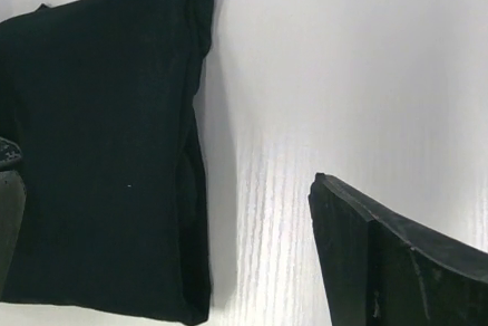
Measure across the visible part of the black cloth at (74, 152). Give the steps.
Actual span: about 22.3 cm
Endpoints: (73, 304), (76, 1)
Apparent span = sqrt((76 - 73)^2 + (304 - 1)^2) = 303 px
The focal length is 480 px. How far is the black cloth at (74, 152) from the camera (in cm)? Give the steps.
Depth = focal length * actual span / apparent span = 480 * 22.3 / 303 = 35.3 cm
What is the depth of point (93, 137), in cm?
35.4
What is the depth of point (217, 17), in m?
0.32
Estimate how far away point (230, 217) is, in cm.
30.6
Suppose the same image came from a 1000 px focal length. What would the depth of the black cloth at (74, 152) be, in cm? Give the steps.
Depth = focal length * actual span / apparent span = 1000 * 22.3 / 303 = 73.6 cm
